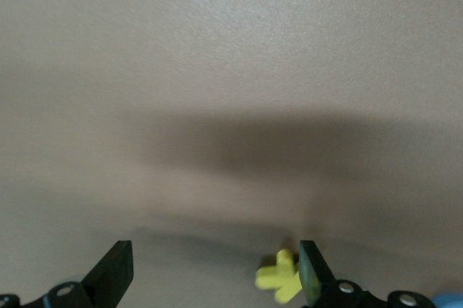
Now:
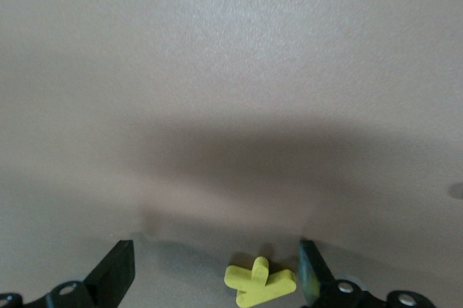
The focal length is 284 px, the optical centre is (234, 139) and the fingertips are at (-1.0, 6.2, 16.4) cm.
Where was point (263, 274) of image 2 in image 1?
[287, 265]
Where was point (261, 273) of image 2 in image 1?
[285, 265]
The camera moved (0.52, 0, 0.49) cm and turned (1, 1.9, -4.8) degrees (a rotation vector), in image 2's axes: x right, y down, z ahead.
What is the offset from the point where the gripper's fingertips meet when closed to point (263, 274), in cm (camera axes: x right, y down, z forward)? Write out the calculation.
In image 1: (287, 265)
Lens distortion: small
With the camera's turn undone = (287, 265) rotated by (-1, -1.9, 4.8) degrees = (267, 274)
Disparity in x = 267 - 263 = 4 px, too small to triangulate
Depth by eye ≈ 14.5 cm
Right of the camera = (x - centre x) · depth / focal length = (263 - 234) · 14.5 / 284 = 1.5 cm
Down from the camera = (y - centre y) · depth / focal length = (274 - 139) · 14.5 / 284 = 6.9 cm
Offset = (right, down, depth) - fingertips = (1.5, 6.9, 14.5) - (-1.0, 6.2, 16.4) = (2.5, 0.7, -1.9) cm
Is that point where the fingertips would close? maybe
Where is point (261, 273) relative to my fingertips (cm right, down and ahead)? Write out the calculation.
In image 1: (285, 265)
Lens distortion: small
With the camera's turn undone = (285, 265) rotated by (-1, -1.9, 4.8) degrees = (265, 274)
Disparity in x = 265 - 261 = 4 px, too small to triangulate
Depth by eye ≈ 14.5 cm
Right of the camera = (x - centre x) · depth / focal length = (261 - 234) · 14.5 / 284 = 1.4 cm
Down from the camera = (y - centre y) · depth / focal length = (273 - 139) · 14.5 / 284 = 6.8 cm
Offset = (right, down, depth) - fingertips = (1.4, 6.8, 14.5) - (-1.0, 6.2, 16.4) = (2.4, 0.6, -1.9) cm
Is that point where the fingertips would close? maybe
